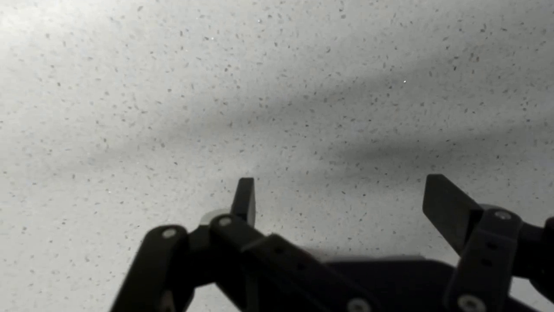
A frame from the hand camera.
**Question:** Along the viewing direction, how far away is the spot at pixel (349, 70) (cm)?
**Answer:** Somewhere near 22 centimeters.

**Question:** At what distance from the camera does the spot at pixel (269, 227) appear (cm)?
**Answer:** 26 centimeters from the camera.

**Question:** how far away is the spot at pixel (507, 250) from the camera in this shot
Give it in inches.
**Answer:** 3 inches.

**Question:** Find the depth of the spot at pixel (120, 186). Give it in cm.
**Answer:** That's 24 centimeters.

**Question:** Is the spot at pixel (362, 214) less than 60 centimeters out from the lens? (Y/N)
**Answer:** Y.

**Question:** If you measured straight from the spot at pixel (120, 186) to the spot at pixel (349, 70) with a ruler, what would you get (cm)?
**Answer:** It comes to 19 centimeters.

